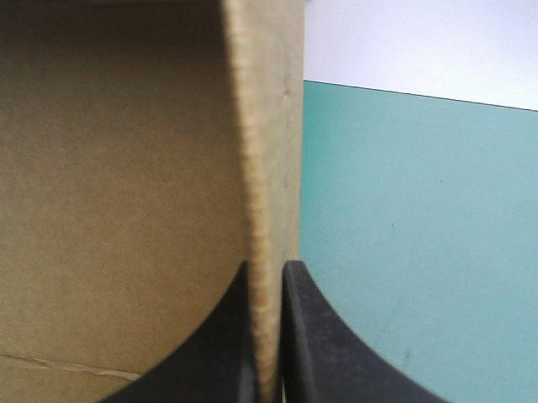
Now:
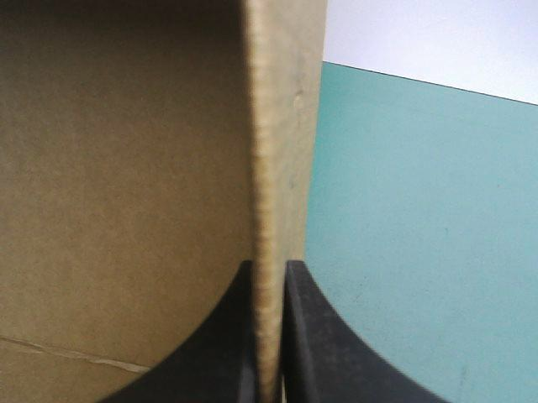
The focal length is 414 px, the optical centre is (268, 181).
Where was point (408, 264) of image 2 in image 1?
[354, 257]
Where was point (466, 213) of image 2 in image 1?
[408, 207]
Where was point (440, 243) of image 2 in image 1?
[384, 236]
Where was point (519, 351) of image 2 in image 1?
[458, 331]
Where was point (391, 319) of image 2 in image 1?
[338, 310]
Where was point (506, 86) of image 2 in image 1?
[444, 87]
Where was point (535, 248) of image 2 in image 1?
[471, 235]
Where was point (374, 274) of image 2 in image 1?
[323, 270]
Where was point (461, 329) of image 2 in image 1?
[402, 314]
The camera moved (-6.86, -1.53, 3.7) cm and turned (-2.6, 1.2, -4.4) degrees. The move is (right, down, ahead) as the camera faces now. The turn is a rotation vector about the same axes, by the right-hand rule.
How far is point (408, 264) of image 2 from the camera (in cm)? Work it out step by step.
Same point in image 1: (354, 257)
Lens distortion: small
Without the rotation = (354, 257) rotated by (2.6, -1.2, 4.4) degrees = (339, 243)
Disparity in x = 339 − 408 = -69 px
Pixels from centre = 339 − 268 = 71 px
Depth = (focal length × move right − pixels from centre × move ahead) / disparity = (414 × (-6.86) − 71 × 3.7) / (-69) = (-2840.04 − 262.7) / (-69) = -3102.74 / (-69) = 45.0 cm
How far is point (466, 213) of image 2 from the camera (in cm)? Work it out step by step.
Same point in image 1: (408, 207)
Lens distortion: small
Without the rotation = (408, 207) rotated by (2.6, -1.2, 4.4) degrees = (396, 198)
Disparity in x = 396 − 466 = -70 px
Pixels from centre = 396 − 268 = 128 px
Depth = (focal length × move right − pixels from centre × move ahead) / disparity = (414 × (-6.86) − 128 × 3.7) / (-70) = (-2840.04 − 473.6) / (-70) = -3313.64 / (-70) = 47.3 cm
